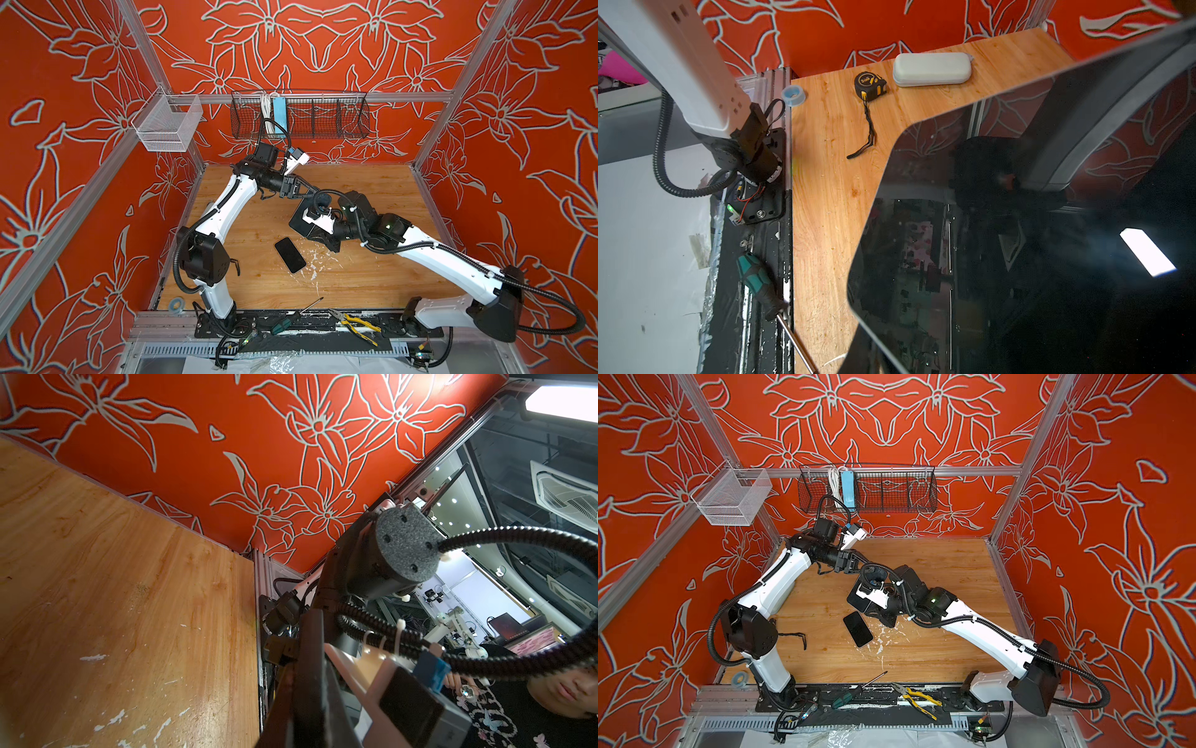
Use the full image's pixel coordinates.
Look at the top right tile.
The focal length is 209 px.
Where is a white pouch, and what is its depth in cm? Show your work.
Position in the image: (933, 69)
Opposite edges: (892, 70), (971, 68)
Size in pixels = sqrt((971 - 892)**2 + (70 - 68)**2) = 79 px
Physical size ~ 18.1 cm
Distance from the camera = focal length * physical size / size in pixels = 209 * 18.1 / 79 = 47.9 cm
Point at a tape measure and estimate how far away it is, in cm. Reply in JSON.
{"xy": [870, 85], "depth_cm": 47.6}
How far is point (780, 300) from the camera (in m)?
0.310
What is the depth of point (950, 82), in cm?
49.5
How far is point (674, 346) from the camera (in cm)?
29.9
